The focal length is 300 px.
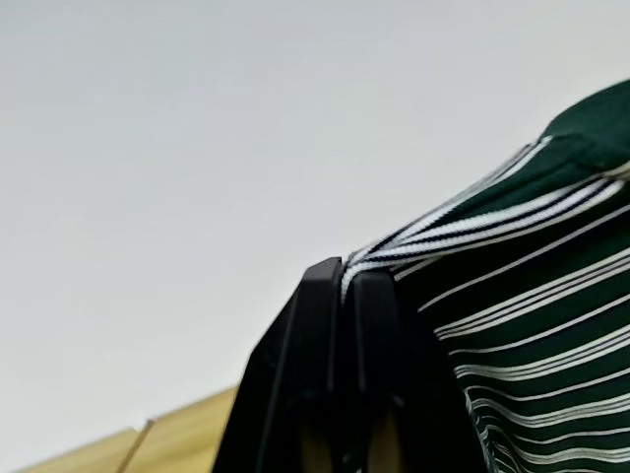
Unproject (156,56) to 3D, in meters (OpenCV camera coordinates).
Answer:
(-0.210, -0.245, 0.370)

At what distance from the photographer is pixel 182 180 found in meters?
0.43

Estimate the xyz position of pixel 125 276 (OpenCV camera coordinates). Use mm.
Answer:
(-323, 37, 484)

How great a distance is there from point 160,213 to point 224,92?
19.9cm

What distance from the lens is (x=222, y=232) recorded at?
462 millimetres

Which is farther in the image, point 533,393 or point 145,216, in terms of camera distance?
point 145,216

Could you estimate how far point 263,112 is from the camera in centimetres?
40.4

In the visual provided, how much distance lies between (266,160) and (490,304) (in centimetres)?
39.5

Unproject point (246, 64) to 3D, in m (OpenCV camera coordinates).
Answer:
(-0.100, -0.241, 0.382)

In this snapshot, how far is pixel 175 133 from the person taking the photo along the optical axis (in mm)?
407

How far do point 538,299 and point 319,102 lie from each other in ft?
1.31

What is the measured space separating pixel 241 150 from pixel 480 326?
405 millimetres

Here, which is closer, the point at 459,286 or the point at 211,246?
the point at 459,286

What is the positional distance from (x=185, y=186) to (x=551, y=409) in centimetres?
46.2

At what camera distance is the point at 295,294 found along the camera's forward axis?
68mm

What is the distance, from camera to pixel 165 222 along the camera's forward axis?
1.486 ft

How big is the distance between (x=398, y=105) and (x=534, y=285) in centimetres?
40.7

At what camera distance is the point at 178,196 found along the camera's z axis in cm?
44.0

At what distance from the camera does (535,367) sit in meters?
0.09

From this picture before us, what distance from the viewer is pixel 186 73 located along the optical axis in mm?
380

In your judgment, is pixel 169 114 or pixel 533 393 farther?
pixel 169 114
